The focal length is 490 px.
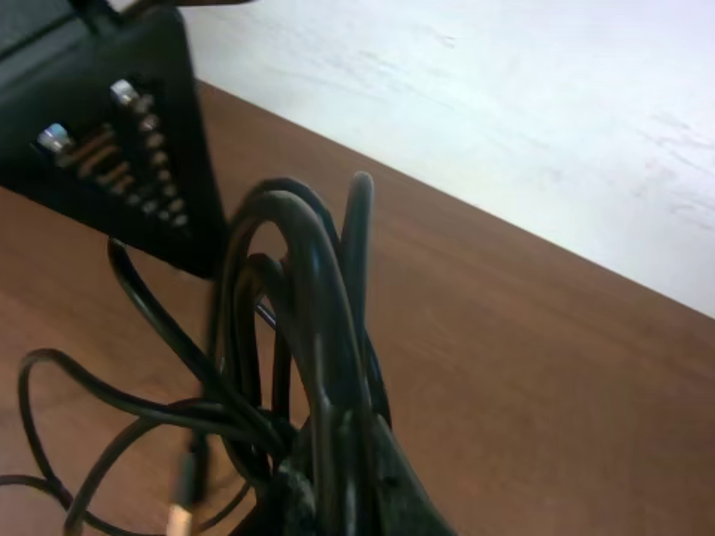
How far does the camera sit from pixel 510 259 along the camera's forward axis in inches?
24.35

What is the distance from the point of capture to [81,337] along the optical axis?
467 mm

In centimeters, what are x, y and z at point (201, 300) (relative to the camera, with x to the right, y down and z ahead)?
(-16.6, 3.4, 51.4)

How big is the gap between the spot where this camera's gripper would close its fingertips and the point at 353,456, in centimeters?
2.3

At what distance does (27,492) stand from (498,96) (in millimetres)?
595

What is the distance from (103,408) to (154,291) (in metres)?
0.132

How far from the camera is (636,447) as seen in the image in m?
0.482

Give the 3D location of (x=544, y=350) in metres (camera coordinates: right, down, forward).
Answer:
(0.208, 0.092, 0.538)

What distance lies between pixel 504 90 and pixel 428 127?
4.33 inches

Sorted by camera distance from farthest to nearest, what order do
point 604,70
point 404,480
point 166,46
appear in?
point 604,70 → point 166,46 → point 404,480

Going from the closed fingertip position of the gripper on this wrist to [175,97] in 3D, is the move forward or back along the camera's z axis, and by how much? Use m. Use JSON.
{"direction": "forward", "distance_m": 0.037}

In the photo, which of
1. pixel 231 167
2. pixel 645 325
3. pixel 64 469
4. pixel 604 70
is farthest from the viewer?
pixel 231 167

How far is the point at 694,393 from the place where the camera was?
532 mm

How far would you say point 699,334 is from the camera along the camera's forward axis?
58.8cm

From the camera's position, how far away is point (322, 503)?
2.39 inches

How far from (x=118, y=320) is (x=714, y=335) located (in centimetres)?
68.7

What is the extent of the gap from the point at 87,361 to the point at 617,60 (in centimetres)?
59.3

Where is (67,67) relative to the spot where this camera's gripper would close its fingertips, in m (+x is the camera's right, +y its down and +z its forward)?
(-0.067, -0.081, 0.016)

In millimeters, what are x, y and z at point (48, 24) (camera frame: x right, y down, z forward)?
(-72, -57, 111)

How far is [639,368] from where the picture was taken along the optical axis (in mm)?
543

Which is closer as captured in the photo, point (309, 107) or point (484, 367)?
point (484, 367)

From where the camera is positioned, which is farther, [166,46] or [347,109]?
[347,109]

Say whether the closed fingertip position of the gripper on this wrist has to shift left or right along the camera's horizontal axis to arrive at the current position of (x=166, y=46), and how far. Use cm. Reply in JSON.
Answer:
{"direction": "left", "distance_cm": 4.9}

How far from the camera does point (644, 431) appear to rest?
0.494 metres

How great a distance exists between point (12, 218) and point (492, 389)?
564 mm

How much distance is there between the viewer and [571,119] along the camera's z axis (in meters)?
0.535
